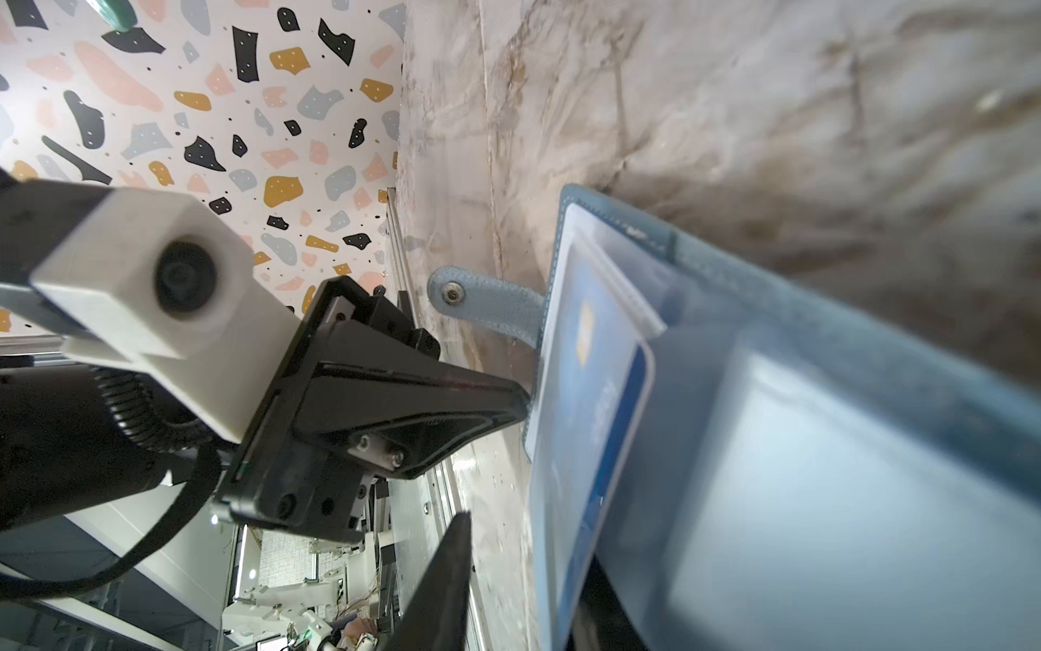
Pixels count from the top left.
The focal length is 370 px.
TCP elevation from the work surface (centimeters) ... 3.6
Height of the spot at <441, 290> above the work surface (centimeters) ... 3.8
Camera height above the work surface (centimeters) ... 7.3
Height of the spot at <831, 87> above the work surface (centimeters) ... 0.0
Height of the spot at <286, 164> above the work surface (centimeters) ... 13.9
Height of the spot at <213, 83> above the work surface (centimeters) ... 20.6
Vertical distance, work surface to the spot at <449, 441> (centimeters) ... 3.5
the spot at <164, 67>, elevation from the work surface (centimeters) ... 25.0
